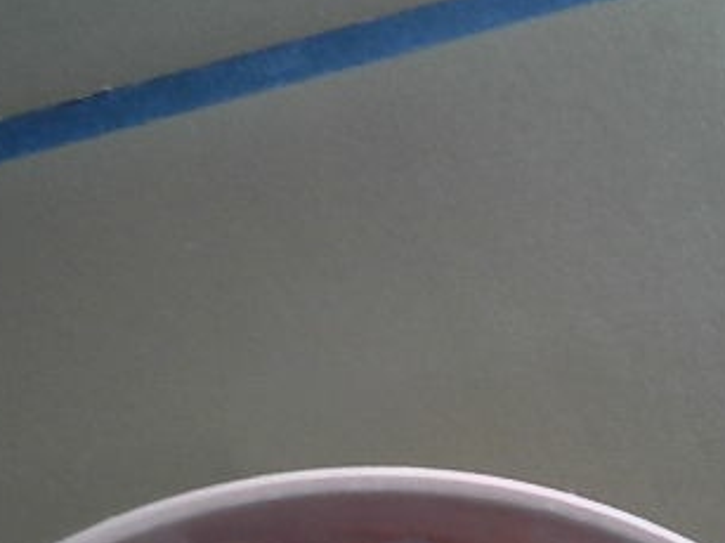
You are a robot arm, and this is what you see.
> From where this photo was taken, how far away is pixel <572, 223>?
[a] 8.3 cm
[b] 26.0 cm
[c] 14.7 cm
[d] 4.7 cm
b
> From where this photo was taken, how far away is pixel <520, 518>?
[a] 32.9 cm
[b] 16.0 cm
b
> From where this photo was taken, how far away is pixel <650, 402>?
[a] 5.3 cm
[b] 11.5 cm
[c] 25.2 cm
c
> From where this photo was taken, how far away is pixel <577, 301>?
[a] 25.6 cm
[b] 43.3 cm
a
